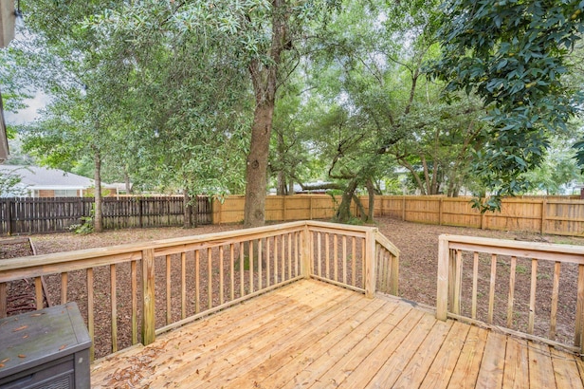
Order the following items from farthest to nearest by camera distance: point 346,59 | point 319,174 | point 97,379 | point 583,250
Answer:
point 319,174 > point 346,59 > point 583,250 > point 97,379

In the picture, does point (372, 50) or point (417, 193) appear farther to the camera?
point (417, 193)

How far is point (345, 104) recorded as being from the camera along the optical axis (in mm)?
9295

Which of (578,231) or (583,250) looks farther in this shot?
(578,231)

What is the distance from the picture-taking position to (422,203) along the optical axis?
1251 centimetres

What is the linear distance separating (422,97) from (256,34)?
370 inches

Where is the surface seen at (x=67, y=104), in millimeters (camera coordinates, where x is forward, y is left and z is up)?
(7493, 6541, 2614)

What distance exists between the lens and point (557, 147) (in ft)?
49.9

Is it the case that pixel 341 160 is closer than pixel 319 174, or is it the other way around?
pixel 341 160

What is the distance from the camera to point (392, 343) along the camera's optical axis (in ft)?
7.57

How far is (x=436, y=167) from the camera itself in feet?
44.9

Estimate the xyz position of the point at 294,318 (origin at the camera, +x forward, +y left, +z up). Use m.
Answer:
(2.76, -0.02, -1.31)

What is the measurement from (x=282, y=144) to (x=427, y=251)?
23.6 ft

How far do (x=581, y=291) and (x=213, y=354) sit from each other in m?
3.04

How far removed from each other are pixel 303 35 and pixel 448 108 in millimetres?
5280

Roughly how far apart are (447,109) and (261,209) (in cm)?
649

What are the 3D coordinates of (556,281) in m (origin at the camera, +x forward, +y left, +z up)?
(2.16, -2.18, -0.71)

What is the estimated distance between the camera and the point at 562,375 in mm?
1913

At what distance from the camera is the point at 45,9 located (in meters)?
3.76

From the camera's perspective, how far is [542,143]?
2.26 meters

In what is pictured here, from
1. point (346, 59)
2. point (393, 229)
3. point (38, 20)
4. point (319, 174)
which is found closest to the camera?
point (38, 20)

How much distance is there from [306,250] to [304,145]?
8395 mm

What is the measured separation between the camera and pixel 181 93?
3.58 m
